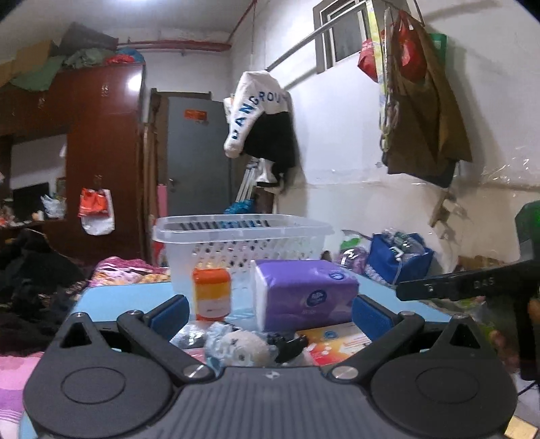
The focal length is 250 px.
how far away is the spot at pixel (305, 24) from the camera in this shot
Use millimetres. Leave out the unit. 1260
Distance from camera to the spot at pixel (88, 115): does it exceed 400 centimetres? No
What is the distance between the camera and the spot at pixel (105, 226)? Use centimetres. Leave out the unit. 201.3
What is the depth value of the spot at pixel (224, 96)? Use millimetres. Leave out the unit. 2807
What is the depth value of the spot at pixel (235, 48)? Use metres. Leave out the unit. 2.415
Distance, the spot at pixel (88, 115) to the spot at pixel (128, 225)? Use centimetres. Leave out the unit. 122.2
